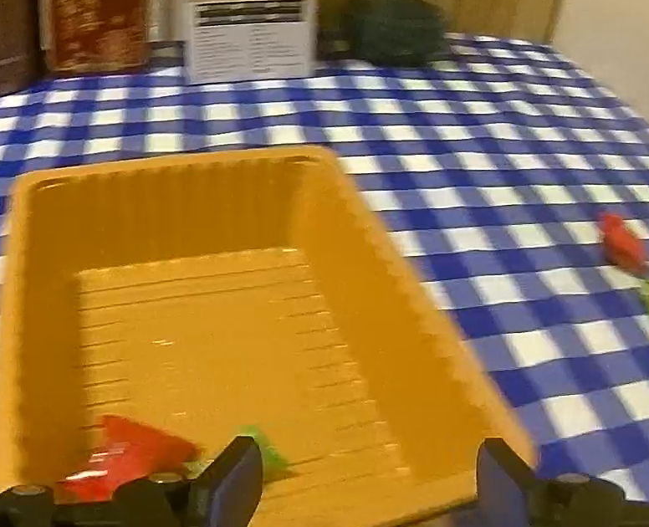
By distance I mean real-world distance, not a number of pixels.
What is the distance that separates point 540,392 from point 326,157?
20.4 centimetres

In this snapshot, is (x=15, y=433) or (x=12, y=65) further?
(x=12, y=65)

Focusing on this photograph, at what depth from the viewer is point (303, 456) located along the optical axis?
303 millimetres

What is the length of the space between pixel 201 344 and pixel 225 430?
64mm

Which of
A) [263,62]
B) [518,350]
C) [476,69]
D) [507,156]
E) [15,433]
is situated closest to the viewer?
[15,433]

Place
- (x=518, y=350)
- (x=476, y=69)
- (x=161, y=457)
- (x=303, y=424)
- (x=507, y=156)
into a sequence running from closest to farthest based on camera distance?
1. (x=161, y=457)
2. (x=303, y=424)
3. (x=518, y=350)
4. (x=507, y=156)
5. (x=476, y=69)

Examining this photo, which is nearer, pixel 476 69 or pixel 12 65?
pixel 12 65

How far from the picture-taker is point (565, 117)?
652 mm

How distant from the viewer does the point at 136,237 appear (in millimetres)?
396

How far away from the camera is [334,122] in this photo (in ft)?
1.914

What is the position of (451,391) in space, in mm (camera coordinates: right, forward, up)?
(58, 278, -58)

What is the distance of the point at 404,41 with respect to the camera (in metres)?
0.678

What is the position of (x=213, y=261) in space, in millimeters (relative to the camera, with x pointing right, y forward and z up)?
(-74, 415, 2)

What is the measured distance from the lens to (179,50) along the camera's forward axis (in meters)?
0.697

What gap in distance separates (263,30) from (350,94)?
11.2cm

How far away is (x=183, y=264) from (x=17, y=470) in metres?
0.217

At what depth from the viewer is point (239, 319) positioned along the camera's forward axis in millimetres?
376

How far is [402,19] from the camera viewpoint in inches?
26.15

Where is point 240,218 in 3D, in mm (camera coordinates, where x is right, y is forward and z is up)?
(-56, 416, 30)

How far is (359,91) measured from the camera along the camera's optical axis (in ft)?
2.098

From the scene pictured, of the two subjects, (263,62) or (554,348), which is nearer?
(554,348)

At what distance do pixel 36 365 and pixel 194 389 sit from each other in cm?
9.0

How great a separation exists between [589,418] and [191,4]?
1.688ft
